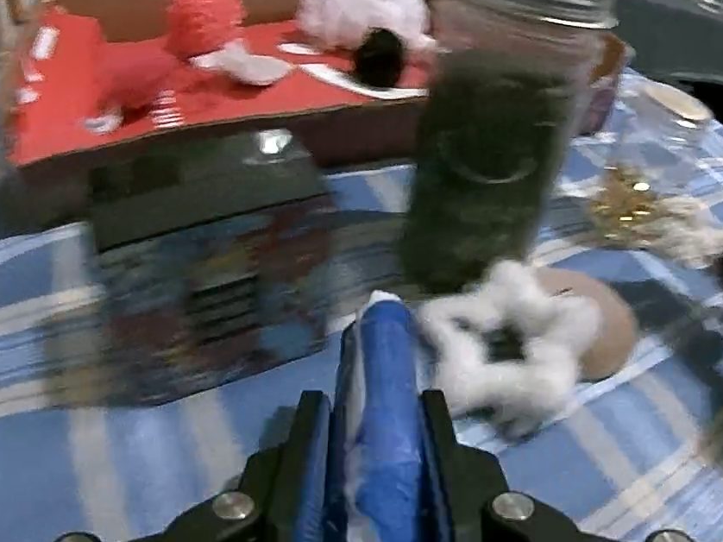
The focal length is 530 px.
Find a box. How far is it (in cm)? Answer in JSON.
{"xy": [213, 236], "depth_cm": 12.9}
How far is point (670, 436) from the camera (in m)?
0.17
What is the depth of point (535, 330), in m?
0.17
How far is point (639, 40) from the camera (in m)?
0.93
